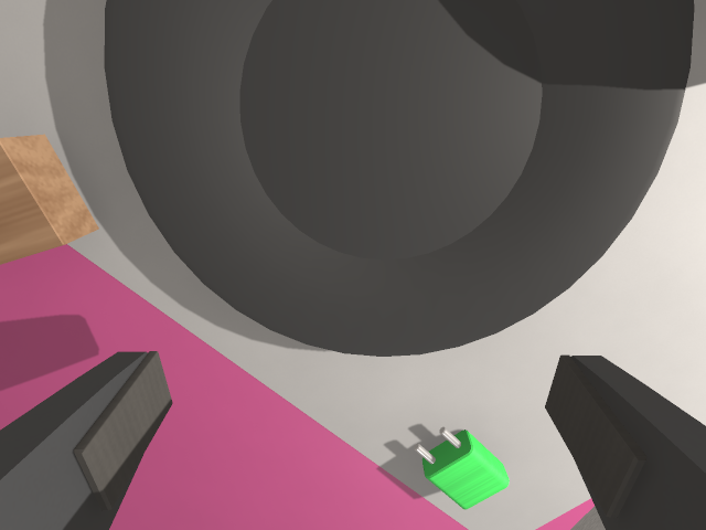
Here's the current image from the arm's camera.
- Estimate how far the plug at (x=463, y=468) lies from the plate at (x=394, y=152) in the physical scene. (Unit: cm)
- 17.9 cm
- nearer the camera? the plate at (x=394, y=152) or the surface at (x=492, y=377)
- the plate at (x=394, y=152)
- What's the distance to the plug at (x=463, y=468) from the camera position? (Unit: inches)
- 8.5 in
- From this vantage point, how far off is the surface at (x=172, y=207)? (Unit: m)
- 0.163 m
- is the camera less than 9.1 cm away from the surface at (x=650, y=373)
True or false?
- false
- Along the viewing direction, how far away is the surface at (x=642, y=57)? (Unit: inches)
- 5.5 in
